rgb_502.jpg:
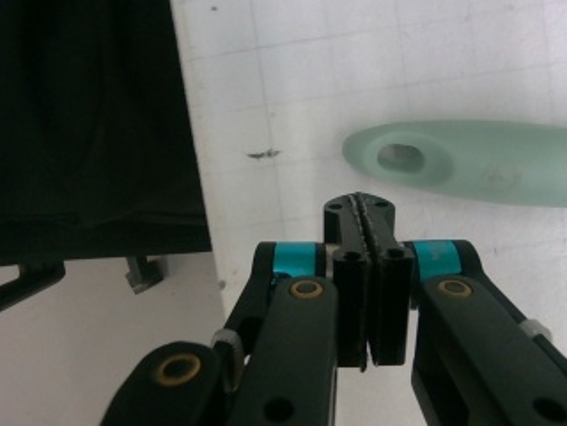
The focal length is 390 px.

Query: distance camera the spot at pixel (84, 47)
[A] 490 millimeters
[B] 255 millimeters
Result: B
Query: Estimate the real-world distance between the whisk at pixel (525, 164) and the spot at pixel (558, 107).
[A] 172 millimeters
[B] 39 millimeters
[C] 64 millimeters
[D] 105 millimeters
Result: B
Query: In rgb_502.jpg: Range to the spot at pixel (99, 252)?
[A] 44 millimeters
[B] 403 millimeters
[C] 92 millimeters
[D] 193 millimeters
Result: B
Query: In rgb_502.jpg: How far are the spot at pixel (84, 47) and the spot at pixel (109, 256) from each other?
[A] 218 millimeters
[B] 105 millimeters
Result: A
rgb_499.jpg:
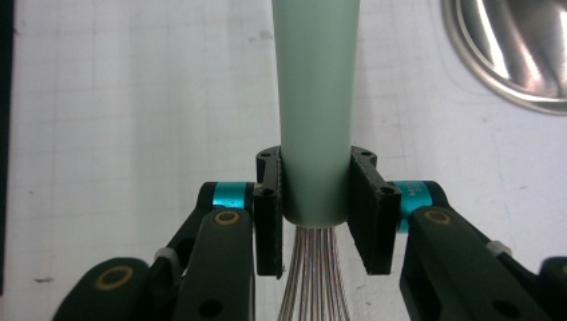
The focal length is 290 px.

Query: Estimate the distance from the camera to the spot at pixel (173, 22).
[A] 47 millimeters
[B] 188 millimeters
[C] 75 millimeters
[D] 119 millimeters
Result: B
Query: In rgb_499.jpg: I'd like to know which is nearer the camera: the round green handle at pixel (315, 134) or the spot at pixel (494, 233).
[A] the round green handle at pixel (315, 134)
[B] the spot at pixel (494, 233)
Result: A
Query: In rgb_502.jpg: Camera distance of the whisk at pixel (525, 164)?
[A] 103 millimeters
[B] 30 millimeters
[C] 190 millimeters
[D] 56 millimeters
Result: A
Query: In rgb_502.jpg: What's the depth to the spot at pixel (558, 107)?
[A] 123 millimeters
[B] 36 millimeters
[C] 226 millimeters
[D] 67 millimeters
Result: A
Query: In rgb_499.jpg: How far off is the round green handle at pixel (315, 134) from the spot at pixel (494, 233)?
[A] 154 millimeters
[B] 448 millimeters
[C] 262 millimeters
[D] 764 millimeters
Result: A
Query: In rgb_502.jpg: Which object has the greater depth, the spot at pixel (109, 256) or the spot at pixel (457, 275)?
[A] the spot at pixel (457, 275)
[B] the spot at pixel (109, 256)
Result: B
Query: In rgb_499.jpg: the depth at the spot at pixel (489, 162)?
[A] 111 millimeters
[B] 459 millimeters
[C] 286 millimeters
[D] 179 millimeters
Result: D
